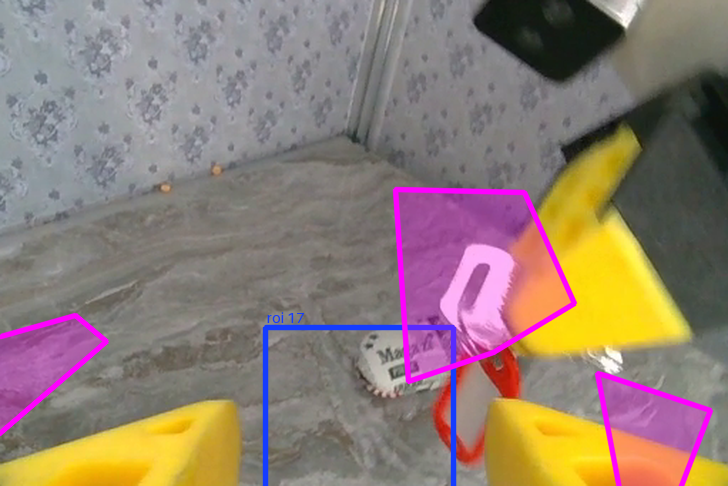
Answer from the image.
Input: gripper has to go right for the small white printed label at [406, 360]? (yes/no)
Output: Yes
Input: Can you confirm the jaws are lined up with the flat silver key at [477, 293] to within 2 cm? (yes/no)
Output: No
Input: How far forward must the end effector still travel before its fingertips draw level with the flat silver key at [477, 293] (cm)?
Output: 5.6
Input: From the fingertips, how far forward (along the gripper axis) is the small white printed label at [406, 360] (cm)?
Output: 30.4
